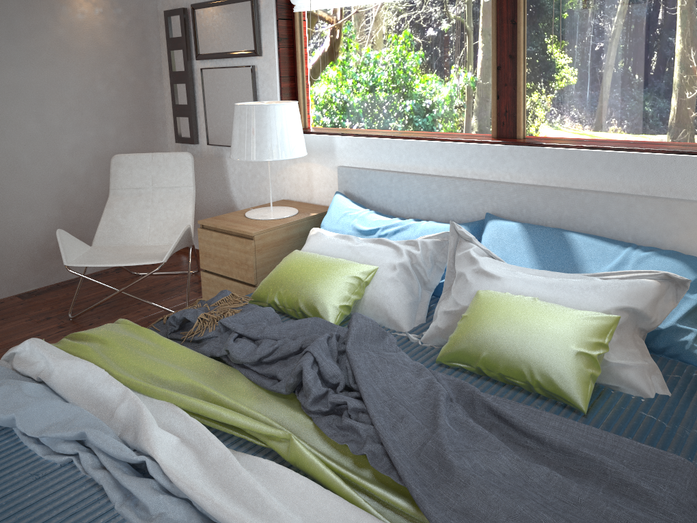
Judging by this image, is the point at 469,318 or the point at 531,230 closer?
the point at 469,318

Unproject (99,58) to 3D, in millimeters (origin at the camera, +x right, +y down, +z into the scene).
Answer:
(-1609, -1294, 3679)

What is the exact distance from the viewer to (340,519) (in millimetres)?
1307

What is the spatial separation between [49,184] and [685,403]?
3461 mm

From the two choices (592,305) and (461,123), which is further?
(461,123)

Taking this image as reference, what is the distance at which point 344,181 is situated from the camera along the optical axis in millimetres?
3146

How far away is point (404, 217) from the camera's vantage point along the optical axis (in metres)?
2.95

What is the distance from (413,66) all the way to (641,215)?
128 centimetres

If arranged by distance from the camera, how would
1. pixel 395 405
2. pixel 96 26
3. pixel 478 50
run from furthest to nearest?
pixel 96 26
pixel 478 50
pixel 395 405

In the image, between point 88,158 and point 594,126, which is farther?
point 88,158

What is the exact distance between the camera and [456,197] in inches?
107

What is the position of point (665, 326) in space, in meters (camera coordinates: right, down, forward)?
(1.01, 0.20, 1.97)

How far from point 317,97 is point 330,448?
2296 mm

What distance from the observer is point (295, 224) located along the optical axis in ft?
9.89

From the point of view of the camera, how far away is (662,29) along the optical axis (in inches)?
84.2

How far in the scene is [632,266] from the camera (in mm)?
2116

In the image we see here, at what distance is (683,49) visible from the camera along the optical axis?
6.94 ft

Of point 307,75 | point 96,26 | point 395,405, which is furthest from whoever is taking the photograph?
point 96,26

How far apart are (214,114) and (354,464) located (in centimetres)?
279

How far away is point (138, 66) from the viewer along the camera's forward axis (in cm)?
389

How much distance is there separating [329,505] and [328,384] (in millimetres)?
363

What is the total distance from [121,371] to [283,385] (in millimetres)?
523

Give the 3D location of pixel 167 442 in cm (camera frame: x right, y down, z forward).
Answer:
(-44, 43, 155)
